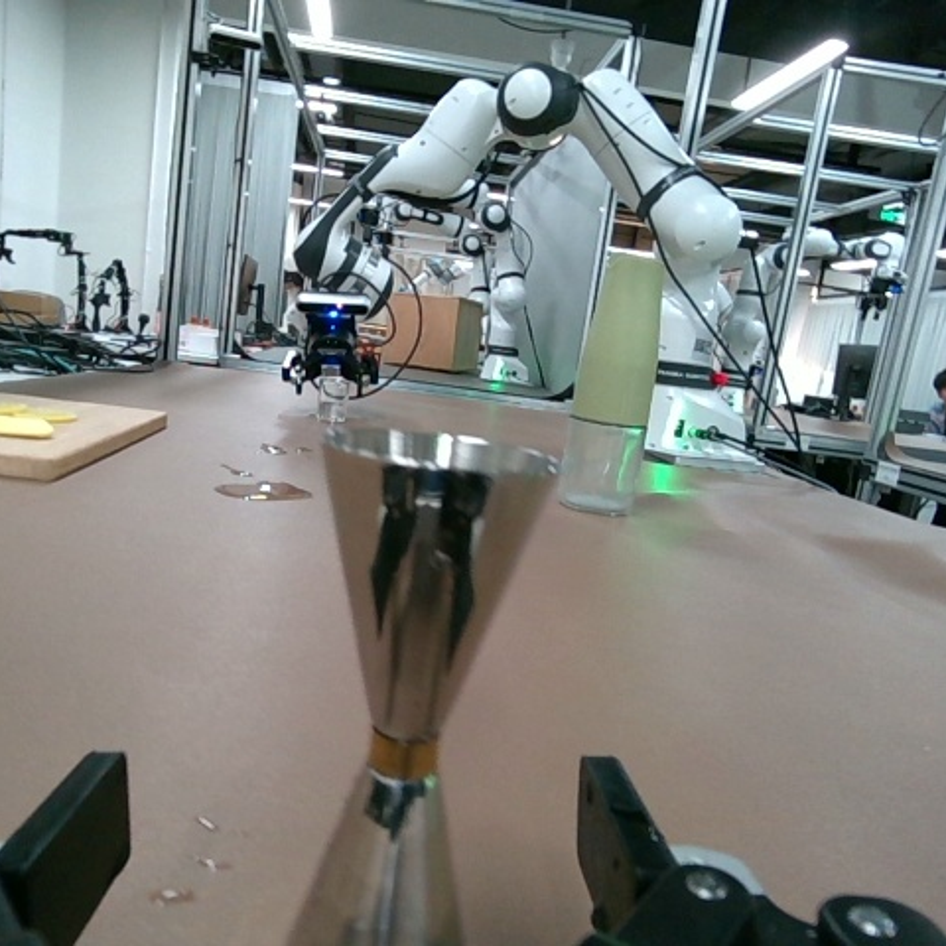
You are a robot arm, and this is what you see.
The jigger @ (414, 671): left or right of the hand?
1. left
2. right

2.

